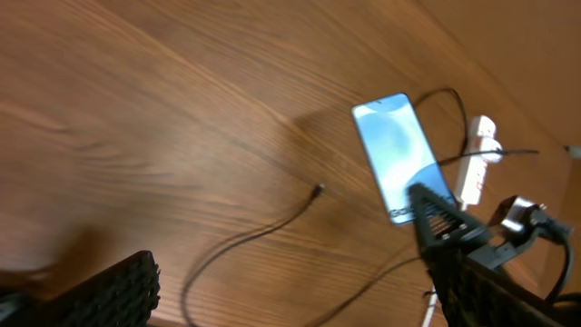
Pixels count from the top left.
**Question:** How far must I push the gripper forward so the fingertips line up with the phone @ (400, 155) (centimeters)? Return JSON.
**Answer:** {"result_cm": 25.3}

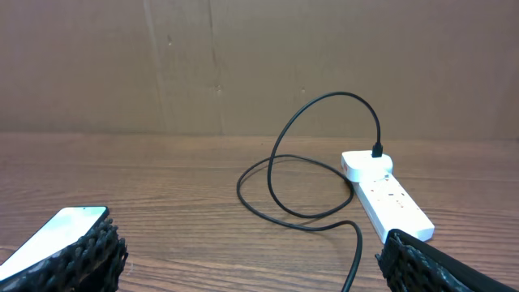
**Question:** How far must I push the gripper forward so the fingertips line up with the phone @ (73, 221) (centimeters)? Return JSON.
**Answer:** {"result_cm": 21.9}

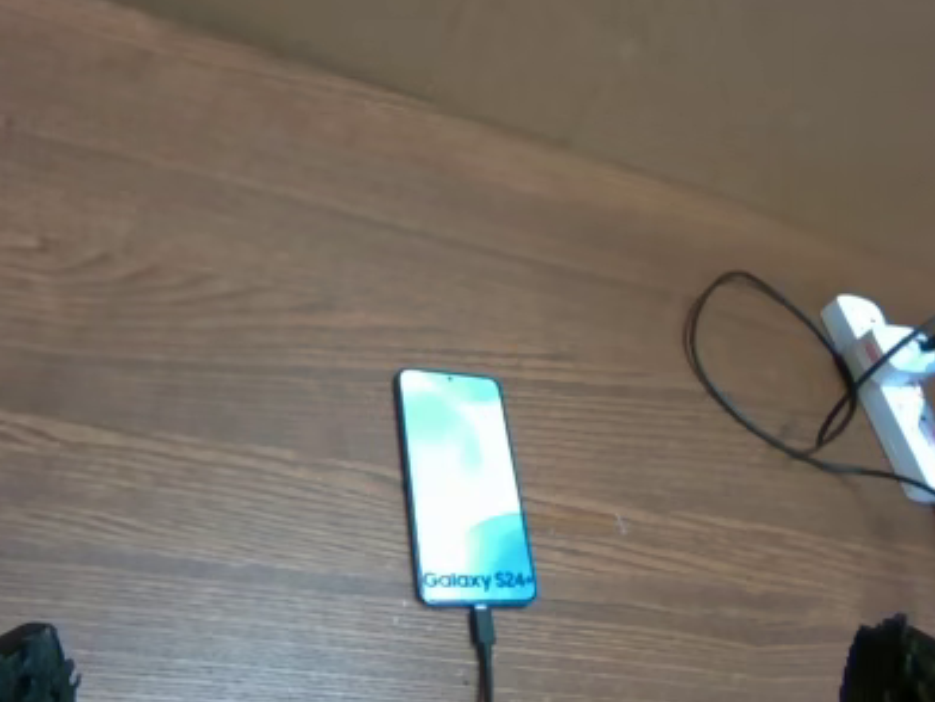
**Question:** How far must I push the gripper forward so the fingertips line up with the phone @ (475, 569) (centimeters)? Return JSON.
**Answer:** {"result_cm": 29.2}

